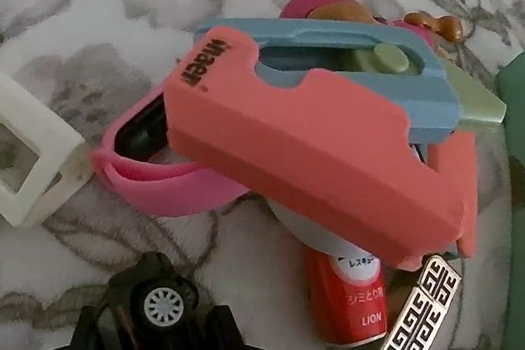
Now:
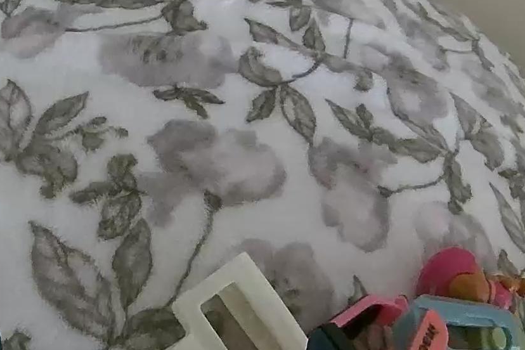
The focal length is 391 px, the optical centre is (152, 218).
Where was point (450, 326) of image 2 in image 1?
[277, 46]
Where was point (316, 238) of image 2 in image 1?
[118, 34]
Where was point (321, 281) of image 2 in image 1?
[132, 76]
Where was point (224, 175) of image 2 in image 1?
[6, 12]
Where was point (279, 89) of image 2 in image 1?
out of view
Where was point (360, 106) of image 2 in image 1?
out of view
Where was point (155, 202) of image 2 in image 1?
out of view
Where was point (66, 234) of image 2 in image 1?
out of view
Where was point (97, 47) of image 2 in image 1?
out of view
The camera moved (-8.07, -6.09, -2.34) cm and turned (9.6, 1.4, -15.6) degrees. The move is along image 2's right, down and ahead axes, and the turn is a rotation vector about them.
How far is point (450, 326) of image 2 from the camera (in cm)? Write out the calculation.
In image 1: (277, 46)
Lens distortion: too large to triangulate
Depth ~ 11.8 cm
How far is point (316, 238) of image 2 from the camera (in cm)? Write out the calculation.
In image 1: (118, 34)
Lens distortion: too large to triangulate
Depth ~ 17.9 cm
